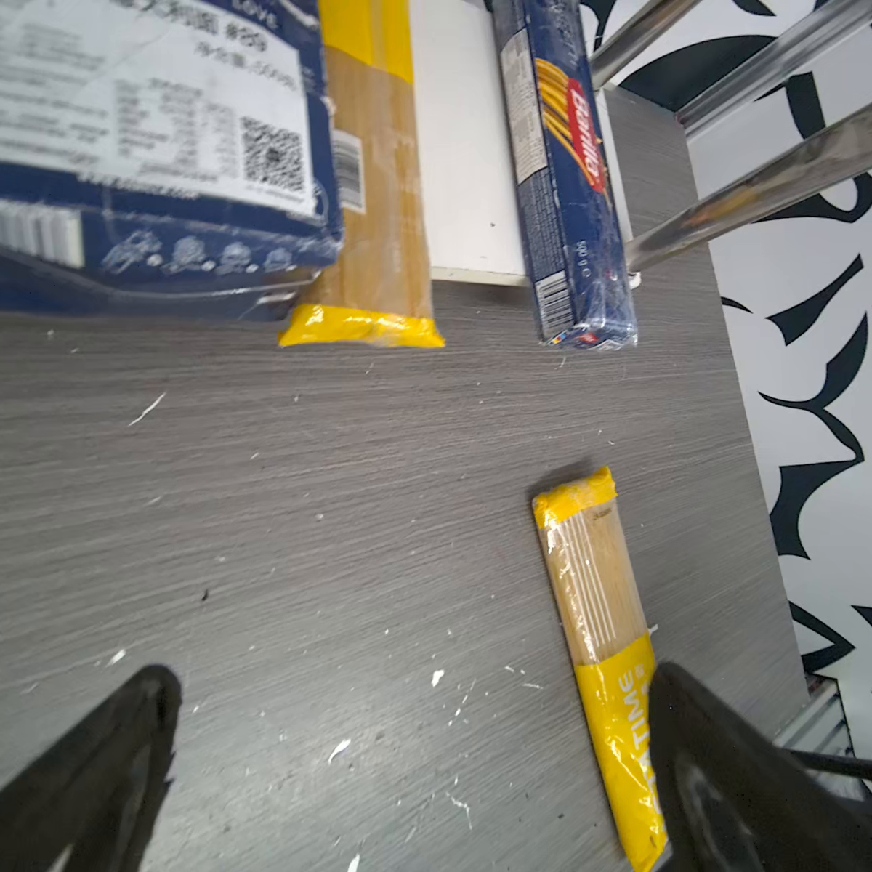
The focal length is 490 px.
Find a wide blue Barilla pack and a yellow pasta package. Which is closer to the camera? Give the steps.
Wide blue Barilla pack: pixel (574, 256), depth ≈ 32.6 cm
Yellow pasta package: pixel (574, 513), depth ≈ 39.4 cm
Comparison: 32.6 < 39.4
Closer: wide blue Barilla pack
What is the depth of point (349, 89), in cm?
24.5
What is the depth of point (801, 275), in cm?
62.4
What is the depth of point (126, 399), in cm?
26.1
